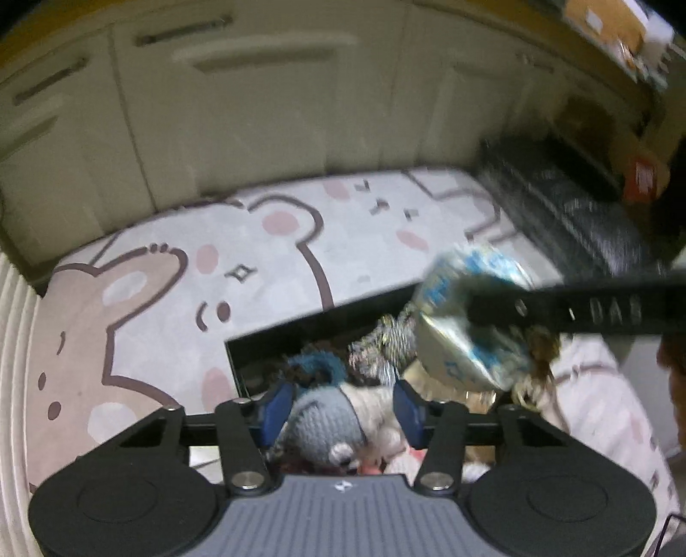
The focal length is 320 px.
<question>Between point column 153, row 306 and point column 456, row 429, which is at greater depth? Answer in a sentence.</question>
<answer>That would be point column 153, row 306.</answer>
<question>Any idea how far point column 92, row 185 is from point column 456, row 429? [inches] Tell me briefly.</question>
<answer>About 18.1 inches.</answer>
<question>Give me the range from the camera to point column 585, row 384. [inches] Tell me briefly.</question>
<answer>11.4 inches from the camera.</answer>
<question>How far away from the viewer does point column 247, row 282 sit? [inches] Tell me briefly.</question>
<answer>Estimated at 13.1 inches.</answer>
